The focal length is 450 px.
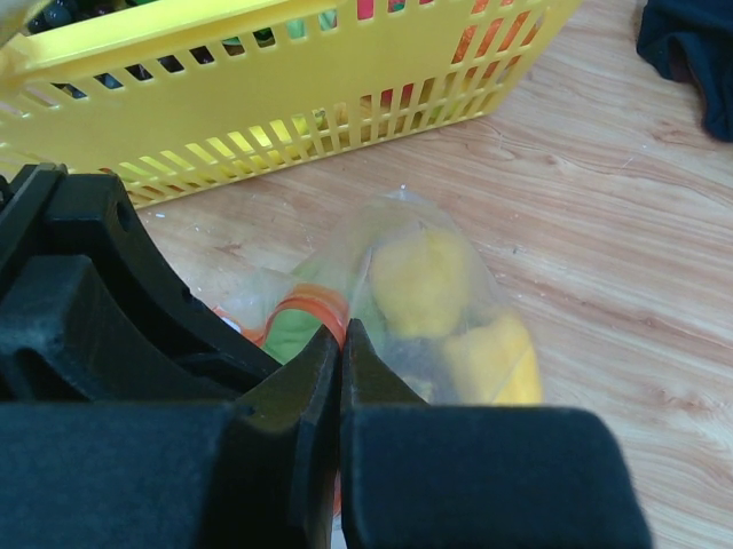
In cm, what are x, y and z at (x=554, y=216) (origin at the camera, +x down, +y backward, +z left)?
(-4.8, -38.5, -16.7)

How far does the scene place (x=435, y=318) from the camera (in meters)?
0.353

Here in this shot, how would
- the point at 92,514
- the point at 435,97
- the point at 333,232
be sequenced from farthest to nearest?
the point at 333,232 → the point at 435,97 → the point at 92,514

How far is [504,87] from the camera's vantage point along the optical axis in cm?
33.8

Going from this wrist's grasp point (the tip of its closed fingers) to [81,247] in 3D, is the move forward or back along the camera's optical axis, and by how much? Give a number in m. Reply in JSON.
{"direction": "back", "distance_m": 0.050}

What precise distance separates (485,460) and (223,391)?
113mm

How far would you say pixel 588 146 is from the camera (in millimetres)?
393

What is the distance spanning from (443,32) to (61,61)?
0.600 ft

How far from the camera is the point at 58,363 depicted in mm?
76

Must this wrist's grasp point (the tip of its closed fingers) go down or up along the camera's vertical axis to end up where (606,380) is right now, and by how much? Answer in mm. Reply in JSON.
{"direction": "down", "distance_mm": 70}

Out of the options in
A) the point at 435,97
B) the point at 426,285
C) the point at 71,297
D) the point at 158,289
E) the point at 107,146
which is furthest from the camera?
the point at 426,285

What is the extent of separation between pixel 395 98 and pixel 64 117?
0.199 meters

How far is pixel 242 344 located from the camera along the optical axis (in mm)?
144

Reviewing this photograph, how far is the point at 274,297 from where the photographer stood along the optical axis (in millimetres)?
378

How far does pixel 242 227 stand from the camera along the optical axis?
400 millimetres

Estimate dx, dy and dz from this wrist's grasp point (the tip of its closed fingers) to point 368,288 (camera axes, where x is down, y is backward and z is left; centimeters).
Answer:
(-0.5, -21.5, -1.1)

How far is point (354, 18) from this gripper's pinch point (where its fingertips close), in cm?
15.1

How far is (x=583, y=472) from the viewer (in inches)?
1.19

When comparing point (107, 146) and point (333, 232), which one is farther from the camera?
point (333, 232)

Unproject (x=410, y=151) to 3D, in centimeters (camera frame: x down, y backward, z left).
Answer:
(-10.8, -40.2, -4.3)

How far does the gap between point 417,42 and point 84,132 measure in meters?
0.192

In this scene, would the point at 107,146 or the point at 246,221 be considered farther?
the point at 246,221

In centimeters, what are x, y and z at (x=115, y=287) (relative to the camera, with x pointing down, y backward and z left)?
(0.4, -10.7, 6.0)

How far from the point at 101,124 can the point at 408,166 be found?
0.243 metres

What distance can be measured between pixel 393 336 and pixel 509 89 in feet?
0.703

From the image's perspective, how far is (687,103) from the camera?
393mm

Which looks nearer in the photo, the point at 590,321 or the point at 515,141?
the point at 590,321
